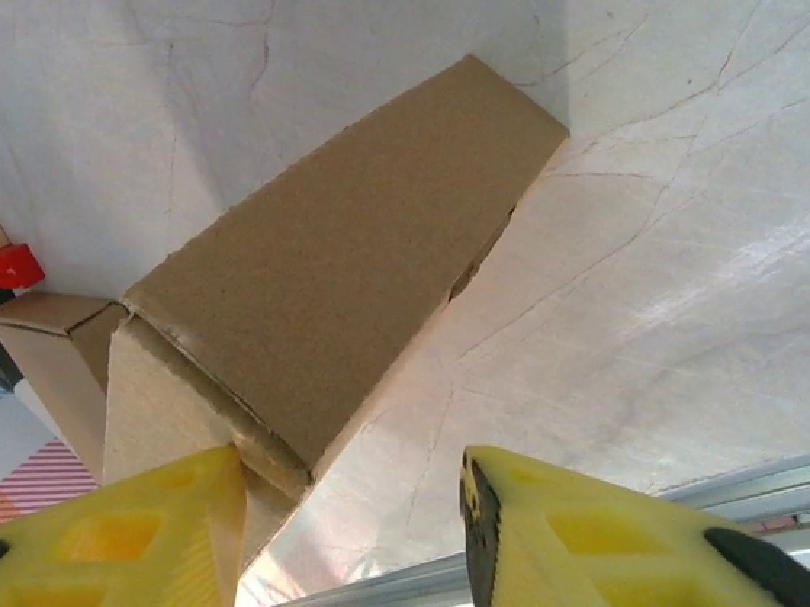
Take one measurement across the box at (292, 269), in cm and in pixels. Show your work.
Actual size: about 3.9 cm
Edges: (223, 216), (401, 352)
Size in the image = sqrt((401 - 223)^2 + (352 - 216)^2) = 224 px
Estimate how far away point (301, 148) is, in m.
0.24
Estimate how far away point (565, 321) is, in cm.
21.1
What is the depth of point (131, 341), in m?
0.09
